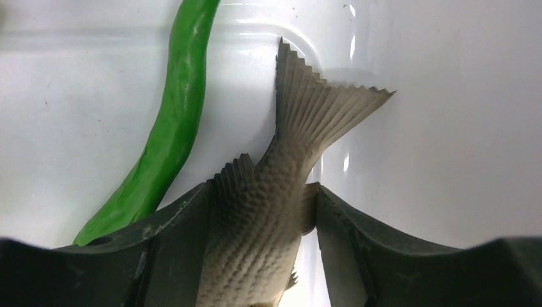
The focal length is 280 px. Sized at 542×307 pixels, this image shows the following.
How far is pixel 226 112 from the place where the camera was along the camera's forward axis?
13.5cm

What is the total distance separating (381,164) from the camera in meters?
0.165

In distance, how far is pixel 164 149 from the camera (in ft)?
0.396

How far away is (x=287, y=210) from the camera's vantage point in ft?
0.440

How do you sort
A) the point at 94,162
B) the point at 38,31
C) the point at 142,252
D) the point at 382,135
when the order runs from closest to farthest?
the point at 142,252 → the point at 38,31 → the point at 94,162 → the point at 382,135

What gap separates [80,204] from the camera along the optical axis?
13.7cm

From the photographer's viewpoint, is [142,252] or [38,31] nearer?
[142,252]

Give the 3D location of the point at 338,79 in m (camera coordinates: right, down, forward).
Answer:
(0.036, -0.038, 0.139)

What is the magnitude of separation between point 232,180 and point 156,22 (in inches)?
3.06

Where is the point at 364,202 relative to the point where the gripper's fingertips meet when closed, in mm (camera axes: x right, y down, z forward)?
(64, 11, 25)

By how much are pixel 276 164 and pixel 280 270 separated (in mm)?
56

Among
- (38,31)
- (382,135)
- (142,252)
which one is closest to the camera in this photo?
(142,252)

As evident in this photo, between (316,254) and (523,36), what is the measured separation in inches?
6.79

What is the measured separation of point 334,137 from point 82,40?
0.385 ft

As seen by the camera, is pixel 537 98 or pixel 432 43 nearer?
pixel 432 43

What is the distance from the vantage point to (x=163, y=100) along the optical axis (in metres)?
0.119

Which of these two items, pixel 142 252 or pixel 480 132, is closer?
pixel 142 252

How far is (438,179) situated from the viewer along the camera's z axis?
180mm

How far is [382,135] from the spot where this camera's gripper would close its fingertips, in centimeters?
7.6

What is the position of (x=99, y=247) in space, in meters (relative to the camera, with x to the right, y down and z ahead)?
(-0.040, 0.022, 0.065)

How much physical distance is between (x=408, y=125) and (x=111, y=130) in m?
0.158

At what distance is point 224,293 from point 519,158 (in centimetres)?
21.0

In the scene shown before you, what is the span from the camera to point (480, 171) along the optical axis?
18.4 centimetres

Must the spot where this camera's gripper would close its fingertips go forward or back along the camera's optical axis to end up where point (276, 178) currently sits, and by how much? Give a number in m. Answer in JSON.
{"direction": "back", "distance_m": 0.018}

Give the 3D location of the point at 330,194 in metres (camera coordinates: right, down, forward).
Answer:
(0.029, 0.017, 0.126)

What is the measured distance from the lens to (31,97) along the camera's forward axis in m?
0.116

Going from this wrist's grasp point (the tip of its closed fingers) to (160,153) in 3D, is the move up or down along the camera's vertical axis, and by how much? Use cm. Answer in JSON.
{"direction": "up", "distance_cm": 2.0}
